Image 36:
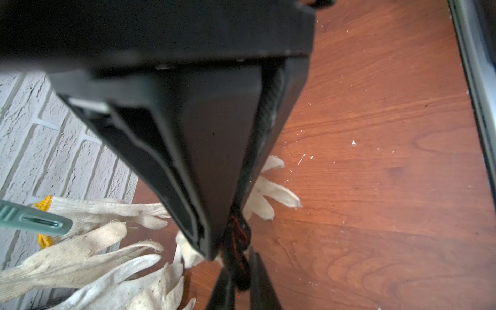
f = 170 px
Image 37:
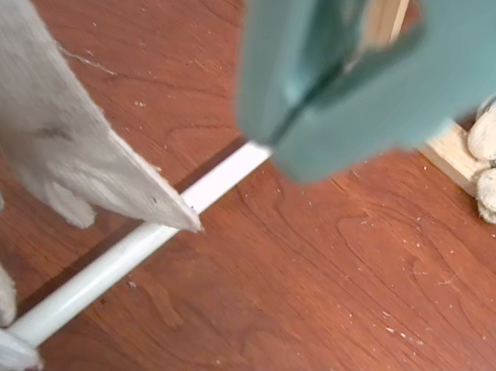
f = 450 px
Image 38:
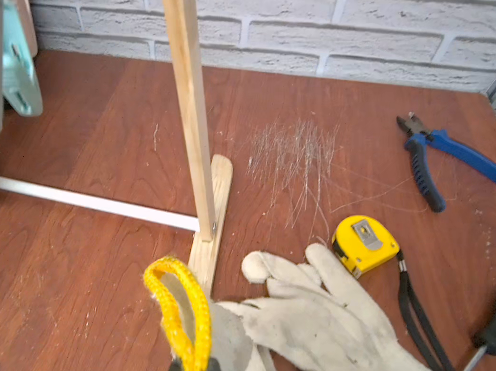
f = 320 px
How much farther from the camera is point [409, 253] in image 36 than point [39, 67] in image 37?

1.6 inches

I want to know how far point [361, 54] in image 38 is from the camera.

23.0 inches

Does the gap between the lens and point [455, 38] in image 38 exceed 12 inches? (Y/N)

Y

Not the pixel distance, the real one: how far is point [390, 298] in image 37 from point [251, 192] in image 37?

4.1 inches

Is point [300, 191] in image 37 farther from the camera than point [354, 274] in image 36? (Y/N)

Y

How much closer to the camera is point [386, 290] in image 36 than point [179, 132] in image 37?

4.8 inches

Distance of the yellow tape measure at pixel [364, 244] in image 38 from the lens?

14.2 inches

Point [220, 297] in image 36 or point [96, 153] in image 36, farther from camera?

point [96, 153] in image 36

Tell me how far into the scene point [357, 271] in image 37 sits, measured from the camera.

10.2 inches

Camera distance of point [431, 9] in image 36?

9.0 inches

